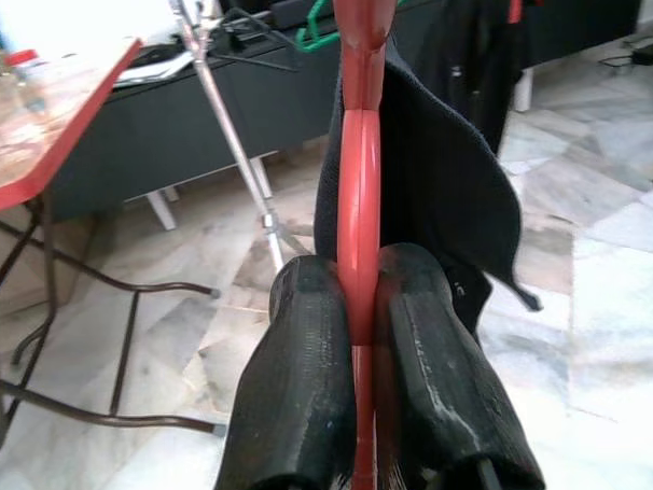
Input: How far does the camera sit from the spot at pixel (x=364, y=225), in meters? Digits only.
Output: 0.089
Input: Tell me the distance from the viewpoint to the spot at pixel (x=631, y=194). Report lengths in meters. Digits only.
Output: 1.189
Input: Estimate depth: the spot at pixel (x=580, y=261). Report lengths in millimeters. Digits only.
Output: 1046
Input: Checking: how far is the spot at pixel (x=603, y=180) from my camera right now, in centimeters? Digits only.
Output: 126.2
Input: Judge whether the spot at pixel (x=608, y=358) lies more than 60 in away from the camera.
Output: No.
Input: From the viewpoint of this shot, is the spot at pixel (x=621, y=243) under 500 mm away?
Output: No.
